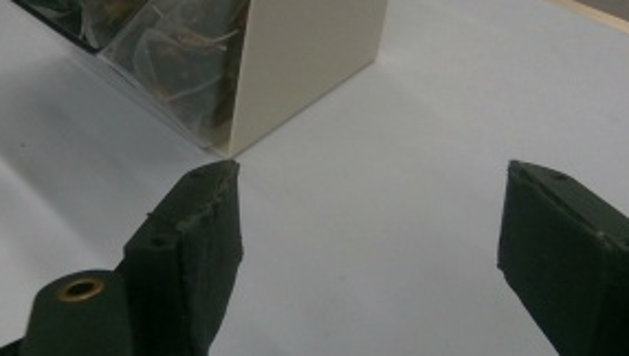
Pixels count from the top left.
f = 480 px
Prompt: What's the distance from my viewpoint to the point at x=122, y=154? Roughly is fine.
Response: 0.23 meters.

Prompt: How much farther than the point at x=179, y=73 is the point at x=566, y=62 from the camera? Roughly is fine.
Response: 0.12 meters.

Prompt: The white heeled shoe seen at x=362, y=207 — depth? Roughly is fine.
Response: Not in frame.

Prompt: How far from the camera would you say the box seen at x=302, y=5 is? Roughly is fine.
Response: 0.21 meters.

